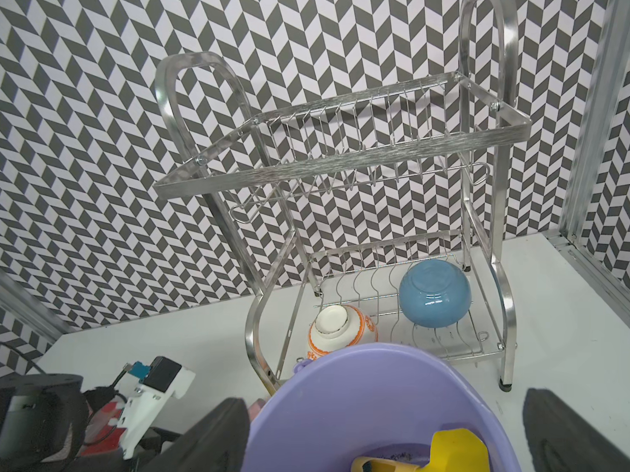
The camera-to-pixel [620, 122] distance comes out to 388 millimetres.
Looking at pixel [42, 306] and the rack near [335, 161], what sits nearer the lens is the rack near [335, 161].
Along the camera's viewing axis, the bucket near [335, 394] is 270 millimetres out.
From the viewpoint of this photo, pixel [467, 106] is 394 millimetres away.
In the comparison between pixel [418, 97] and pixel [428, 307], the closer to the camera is pixel [428, 307].
